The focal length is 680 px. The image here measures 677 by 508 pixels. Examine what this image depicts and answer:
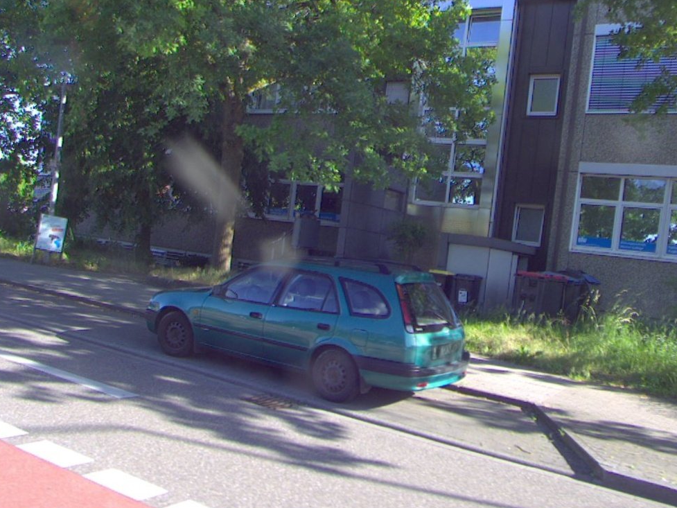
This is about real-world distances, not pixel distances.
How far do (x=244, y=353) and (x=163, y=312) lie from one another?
150cm

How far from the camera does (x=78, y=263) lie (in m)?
18.2

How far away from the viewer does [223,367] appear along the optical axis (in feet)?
27.9

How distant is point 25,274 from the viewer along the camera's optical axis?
15.2 meters

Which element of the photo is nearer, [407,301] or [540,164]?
[407,301]

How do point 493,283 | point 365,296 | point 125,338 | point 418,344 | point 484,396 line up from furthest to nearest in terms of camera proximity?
point 493,283 → point 125,338 → point 484,396 → point 365,296 → point 418,344

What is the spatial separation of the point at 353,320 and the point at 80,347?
153 inches

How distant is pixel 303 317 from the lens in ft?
24.7

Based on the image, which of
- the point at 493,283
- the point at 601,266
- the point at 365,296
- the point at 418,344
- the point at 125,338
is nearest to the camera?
the point at 418,344

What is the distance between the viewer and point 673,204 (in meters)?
22.1

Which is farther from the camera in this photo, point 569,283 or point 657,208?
point 657,208

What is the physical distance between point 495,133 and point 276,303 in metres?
14.4

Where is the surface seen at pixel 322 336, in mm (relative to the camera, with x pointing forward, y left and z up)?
(7363, 167, -856)

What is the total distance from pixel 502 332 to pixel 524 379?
2.98 meters

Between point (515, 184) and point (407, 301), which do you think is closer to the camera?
point (407, 301)

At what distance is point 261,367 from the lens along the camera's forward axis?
8.66 metres

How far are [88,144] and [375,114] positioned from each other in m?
11.7

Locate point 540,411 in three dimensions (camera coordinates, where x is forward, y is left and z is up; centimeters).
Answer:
(769, -231, -172)

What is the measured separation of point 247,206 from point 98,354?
13.2m

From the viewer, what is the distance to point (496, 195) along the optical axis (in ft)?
67.7

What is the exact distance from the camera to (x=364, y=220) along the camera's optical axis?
19791 millimetres

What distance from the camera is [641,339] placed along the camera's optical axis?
37.0 feet

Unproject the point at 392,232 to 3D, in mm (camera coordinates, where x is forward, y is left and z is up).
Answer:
(19198, -1537, 576)
